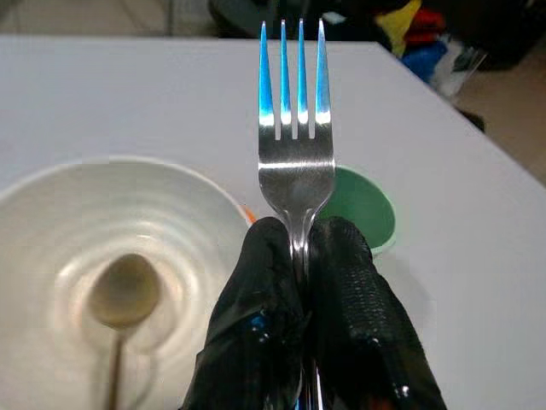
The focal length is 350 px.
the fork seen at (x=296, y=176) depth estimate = 10.9cm
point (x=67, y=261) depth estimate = 21.4cm
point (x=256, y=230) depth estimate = 9.0cm
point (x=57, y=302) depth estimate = 20.4cm
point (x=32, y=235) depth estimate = 19.8cm
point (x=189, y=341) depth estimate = 20.9cm
